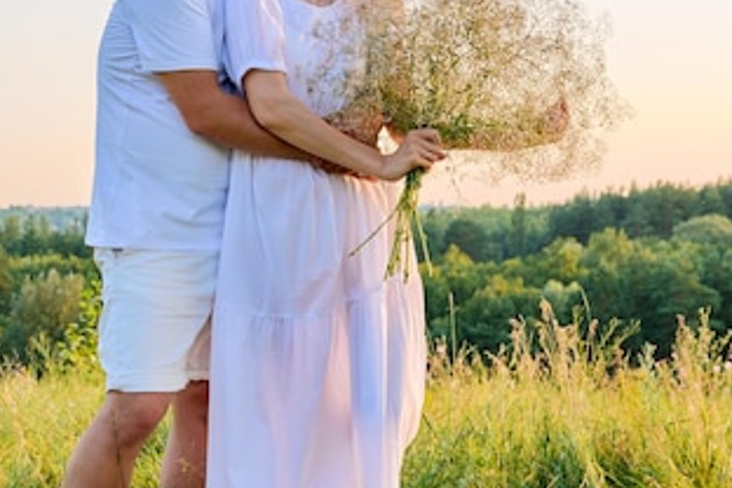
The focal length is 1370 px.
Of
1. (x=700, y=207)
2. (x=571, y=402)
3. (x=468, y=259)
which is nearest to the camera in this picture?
(x=571, y=402)

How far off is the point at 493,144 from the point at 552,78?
0.72 feet

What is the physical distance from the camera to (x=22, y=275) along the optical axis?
31706 millimetres

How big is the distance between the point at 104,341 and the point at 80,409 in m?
2.77

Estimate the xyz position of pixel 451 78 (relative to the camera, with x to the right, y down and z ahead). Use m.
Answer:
(0.21, -0.41, 3.39)

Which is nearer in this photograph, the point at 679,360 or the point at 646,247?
the point at 679,360

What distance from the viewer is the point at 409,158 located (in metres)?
3.38

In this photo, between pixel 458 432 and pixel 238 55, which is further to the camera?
pixel 458 432

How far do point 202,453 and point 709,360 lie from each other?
9.00 ft

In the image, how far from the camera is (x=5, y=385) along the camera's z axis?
6.39 meters

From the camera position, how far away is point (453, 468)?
16.8 feet

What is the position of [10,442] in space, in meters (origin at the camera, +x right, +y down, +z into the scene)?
(-1.47, 0.82, 5.62)

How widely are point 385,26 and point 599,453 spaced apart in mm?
2372

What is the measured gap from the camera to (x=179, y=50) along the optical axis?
3.33 metres

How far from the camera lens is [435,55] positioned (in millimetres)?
3358

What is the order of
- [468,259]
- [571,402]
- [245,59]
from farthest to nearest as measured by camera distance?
1. [468,259]
2. [571,402]
3. [245,59]

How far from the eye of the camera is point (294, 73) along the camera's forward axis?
135 inches

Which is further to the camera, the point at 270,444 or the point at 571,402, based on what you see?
the point at 571,402

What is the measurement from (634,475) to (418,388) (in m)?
1.55

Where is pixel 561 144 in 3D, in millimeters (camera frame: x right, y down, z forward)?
(503, -258, 3543)

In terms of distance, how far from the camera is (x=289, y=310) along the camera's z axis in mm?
3526

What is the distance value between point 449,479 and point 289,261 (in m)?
1.84

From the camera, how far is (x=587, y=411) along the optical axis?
214 inches
